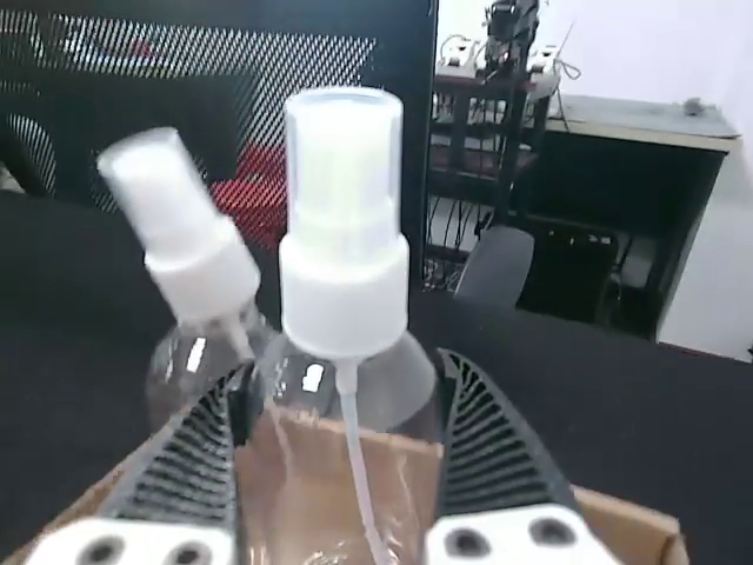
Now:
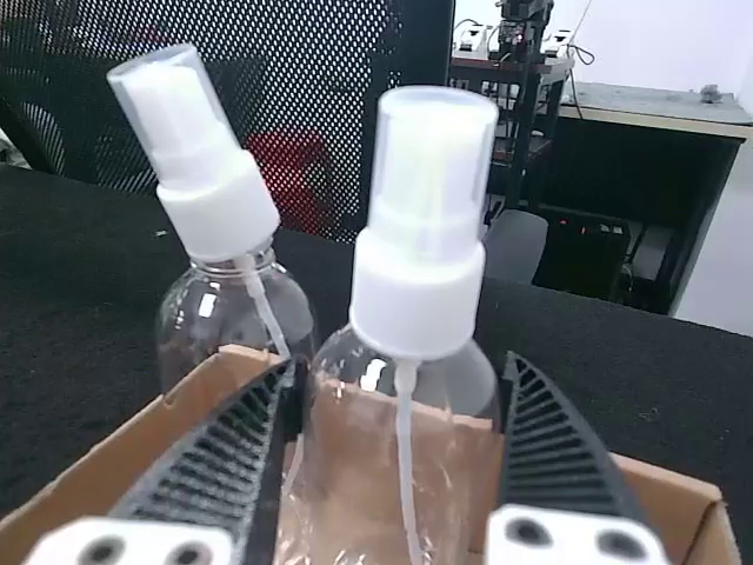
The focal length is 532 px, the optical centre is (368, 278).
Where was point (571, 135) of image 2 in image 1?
[558, 149]
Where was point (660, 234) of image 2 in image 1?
[647, 244]
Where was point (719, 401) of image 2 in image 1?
[688, 423]
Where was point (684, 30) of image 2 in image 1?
[667, 44]
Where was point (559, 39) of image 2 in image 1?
[545, 54]
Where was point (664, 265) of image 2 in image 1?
[652, 273]
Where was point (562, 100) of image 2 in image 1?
[550, 114]
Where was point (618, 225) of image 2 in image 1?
[606, 235]
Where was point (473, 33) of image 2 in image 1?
[461, 49]
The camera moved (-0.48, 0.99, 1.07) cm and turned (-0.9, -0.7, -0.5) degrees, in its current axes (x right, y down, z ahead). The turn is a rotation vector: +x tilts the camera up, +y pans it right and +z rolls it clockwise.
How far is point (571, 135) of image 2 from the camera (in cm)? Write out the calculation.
Same point in image 1: (558, 149)
Lens distortion: small
With the camera's turn undone = (558, 149) rotated by (0.9, 0.7, 0.5) degrees = (567, 141)
Disparity in y = 141 - 135 = 6 px, too small to triangulate
Estimated depth ≈ 148.4 cm
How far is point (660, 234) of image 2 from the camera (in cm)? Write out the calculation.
Same point in image 1: (647, 244)
Lens distortion: small
With the camera's turn undone = (647, 244) rotated by (0.9, 0.7, 0.5) degrees = (656, 238)
Disparity in x = 656 - 660 = -4 px, too small to triangulate
Estimated depth ≈ 151.1 cm
